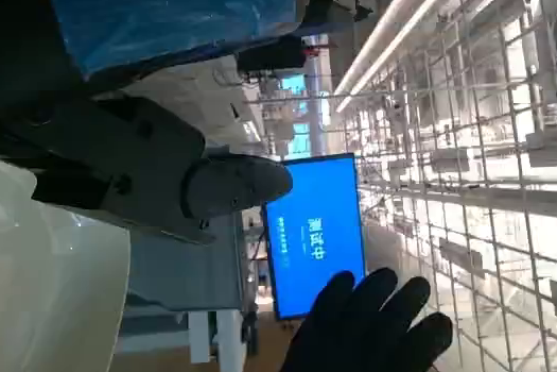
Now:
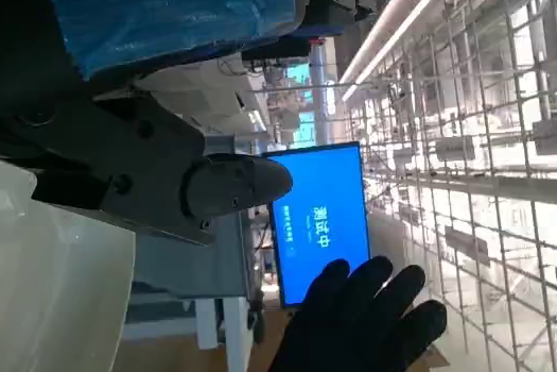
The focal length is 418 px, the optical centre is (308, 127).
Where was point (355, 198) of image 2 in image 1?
[350, 209]
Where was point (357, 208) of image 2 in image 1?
[351, 220]
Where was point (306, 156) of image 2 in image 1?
[301, 167]
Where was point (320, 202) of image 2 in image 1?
[315, 214]
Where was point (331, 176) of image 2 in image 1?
[326, 188]
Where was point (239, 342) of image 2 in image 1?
[232, 356]
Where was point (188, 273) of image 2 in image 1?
[181, 285]
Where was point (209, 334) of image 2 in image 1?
[202, 347]
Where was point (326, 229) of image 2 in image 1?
[320, 240]
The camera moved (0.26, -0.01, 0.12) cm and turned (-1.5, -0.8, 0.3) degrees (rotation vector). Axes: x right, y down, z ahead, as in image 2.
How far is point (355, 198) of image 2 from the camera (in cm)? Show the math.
Match in image 1: (350, 209)
Lens distortion: small
Corrected for the turn = (350, 209) rotated by (1.5, 0.8, -0.3) degrees = (356, 198)
Disparity in x = 356 − 355 = 1 px, too small to triangulate
Depth ≈ 142.1 cm
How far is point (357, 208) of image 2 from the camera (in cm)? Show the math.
Match in image 1: (351, 220)
Lens distortion: small
Corrected for the turn = (351, 220) rotated by (1.5, 0.8, -0.3) degrees = (357, 208)
Disparity in x = 357 − 357 = 0 px, too small to triangulate
Depth ≈ 141.8 cm
